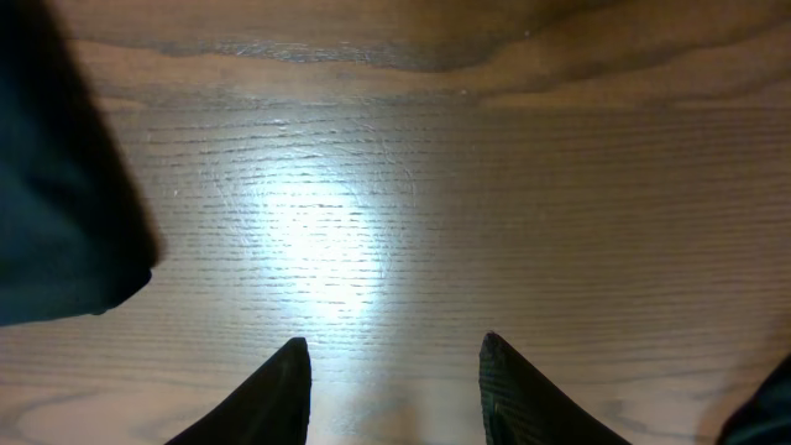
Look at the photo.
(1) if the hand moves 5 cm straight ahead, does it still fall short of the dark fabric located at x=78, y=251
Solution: yes
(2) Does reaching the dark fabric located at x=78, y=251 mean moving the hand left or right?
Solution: left
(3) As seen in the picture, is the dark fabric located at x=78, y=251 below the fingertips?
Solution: no
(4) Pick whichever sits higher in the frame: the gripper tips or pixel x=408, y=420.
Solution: the gripper tips
